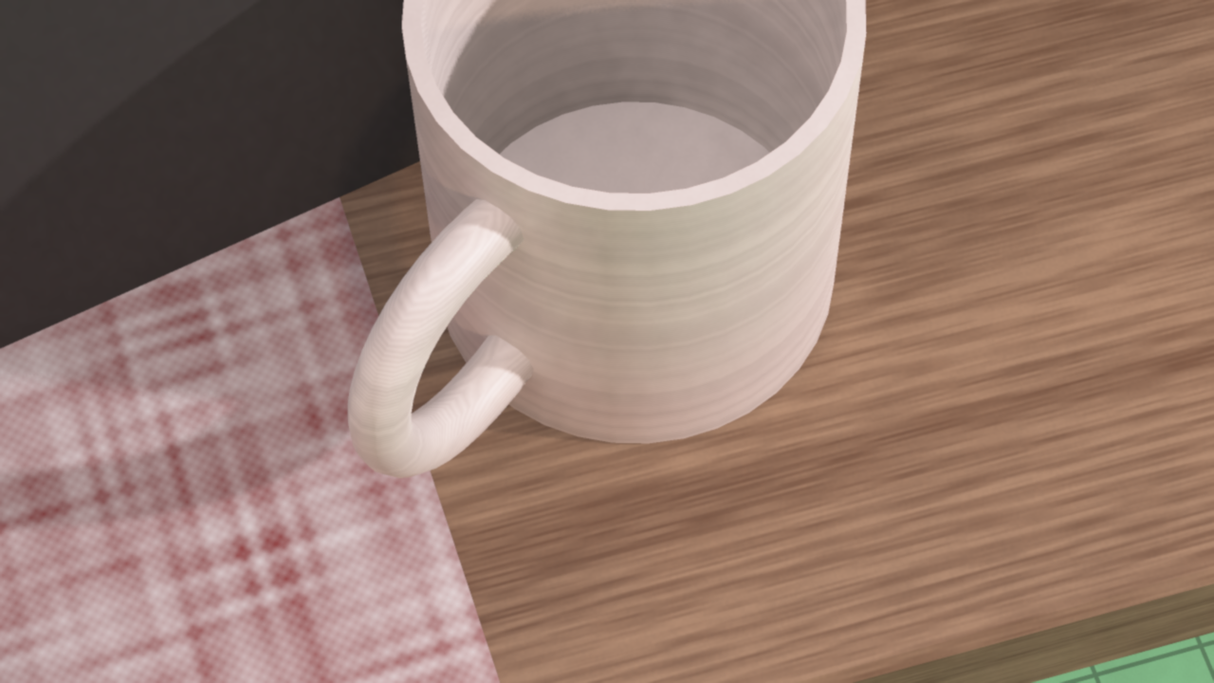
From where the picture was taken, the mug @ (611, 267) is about 40.5 cm away.
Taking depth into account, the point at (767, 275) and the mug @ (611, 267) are 3.0 cm apart.
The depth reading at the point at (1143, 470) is 45.5 cm.
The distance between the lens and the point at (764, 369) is 45.0 cm.
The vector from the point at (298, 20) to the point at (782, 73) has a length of 8.6 cm.
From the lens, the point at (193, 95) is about 43.6 cm away.
